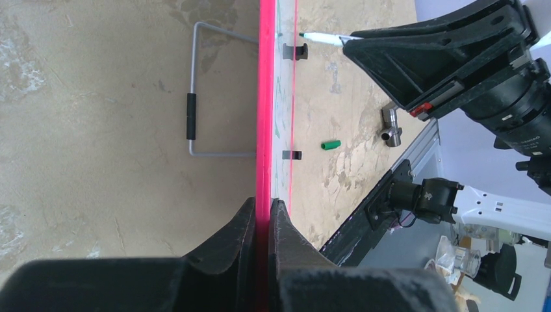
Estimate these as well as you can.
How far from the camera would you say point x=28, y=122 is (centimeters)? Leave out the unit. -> 23.6
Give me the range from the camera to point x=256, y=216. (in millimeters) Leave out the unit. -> 111
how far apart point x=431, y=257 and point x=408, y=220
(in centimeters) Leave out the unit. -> 28.5
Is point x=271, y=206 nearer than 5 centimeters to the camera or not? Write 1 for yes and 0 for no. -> 0
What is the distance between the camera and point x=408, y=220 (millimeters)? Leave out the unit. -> 694
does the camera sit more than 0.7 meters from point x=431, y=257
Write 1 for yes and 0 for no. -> 1
